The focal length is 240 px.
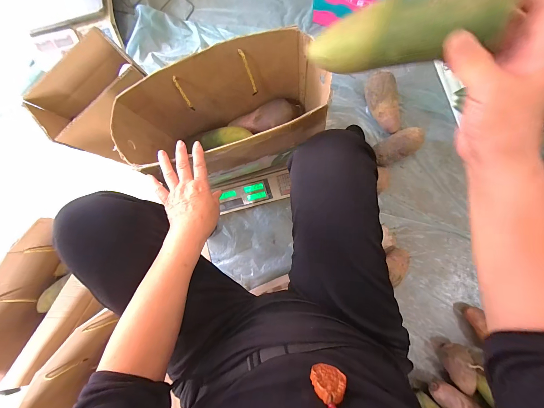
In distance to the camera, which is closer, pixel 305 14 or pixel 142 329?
pixel 142 329

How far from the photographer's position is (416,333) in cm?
67.9

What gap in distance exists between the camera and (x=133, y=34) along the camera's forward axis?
792mm

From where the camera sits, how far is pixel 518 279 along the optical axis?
0.221 m

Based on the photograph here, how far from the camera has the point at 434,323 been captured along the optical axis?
682mm

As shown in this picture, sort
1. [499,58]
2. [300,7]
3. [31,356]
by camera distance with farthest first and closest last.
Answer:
1. [300,7]
2. [31,356]
3. [499,58]

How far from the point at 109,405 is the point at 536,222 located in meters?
0.433

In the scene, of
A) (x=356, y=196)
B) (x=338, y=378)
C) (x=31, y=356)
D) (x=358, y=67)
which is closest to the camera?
(x=338, y=378)

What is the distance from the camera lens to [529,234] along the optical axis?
218mm

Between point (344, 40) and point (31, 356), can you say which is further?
point (31, 356)

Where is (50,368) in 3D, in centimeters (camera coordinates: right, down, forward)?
(-48.1, 35.8, 51.8)

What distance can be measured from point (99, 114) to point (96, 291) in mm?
455

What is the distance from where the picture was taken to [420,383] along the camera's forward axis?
25.18 inches

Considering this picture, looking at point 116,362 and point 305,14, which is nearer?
point 116,362

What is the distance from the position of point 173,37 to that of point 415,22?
884 millimetres

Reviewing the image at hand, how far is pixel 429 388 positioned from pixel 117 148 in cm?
93.1

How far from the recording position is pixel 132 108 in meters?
0.473

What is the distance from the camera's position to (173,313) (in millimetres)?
310

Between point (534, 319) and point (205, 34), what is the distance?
101.0 centimetres

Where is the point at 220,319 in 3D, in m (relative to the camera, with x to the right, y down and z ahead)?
(-0.082, 0.183, 0.379)

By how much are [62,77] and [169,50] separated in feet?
1.199

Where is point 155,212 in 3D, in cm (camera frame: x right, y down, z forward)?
(-19.2, 1.5, 39.2)

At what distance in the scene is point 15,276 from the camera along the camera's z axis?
55.5 centimetres
